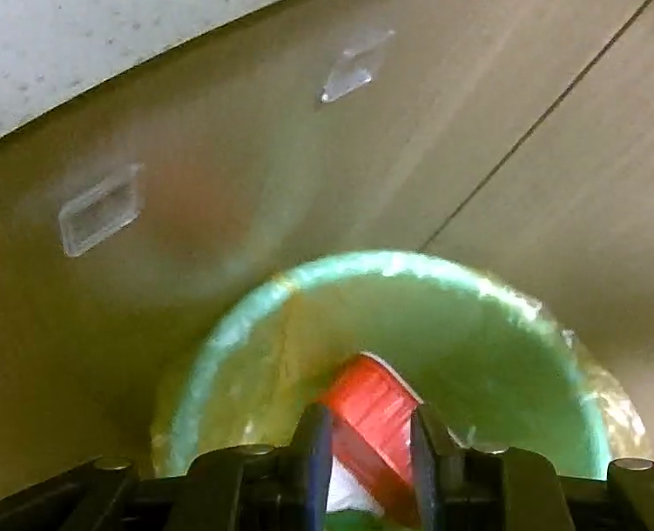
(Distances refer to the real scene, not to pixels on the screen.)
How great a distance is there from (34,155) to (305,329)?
0.331 m

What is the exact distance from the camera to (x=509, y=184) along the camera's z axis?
44.4 centimetres

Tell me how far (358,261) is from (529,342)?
0.143 m

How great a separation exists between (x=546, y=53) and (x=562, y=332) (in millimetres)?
214

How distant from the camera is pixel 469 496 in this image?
3.88 inches

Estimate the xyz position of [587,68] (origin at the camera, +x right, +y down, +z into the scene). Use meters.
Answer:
(0.152, -0.116, 0.345)

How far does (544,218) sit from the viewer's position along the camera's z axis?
43.9 cm

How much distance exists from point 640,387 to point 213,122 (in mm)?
400

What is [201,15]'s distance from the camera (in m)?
0.126

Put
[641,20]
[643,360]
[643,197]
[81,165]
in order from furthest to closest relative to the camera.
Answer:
[643,360]
[643,197]
[641,20]
[81,165]

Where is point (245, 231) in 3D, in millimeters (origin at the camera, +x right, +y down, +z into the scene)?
(-40, -16, 316)

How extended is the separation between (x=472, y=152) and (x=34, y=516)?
0.404 metres

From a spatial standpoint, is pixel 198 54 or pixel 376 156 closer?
pixel 198 54

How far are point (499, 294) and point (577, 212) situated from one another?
9.0 cm

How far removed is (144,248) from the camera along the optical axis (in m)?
0.243

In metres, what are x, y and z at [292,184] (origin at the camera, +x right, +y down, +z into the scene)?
(-0.017, -0.039, 0.311)

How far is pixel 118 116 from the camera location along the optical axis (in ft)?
0.546

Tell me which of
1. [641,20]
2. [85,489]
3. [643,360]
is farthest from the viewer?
[643,360]

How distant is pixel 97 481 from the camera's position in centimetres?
8.9

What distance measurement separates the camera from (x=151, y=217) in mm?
228

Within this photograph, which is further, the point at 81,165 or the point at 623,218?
the point at 623,218

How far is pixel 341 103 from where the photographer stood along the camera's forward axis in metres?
0.269

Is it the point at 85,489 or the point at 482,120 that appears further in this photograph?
the point at 482,120
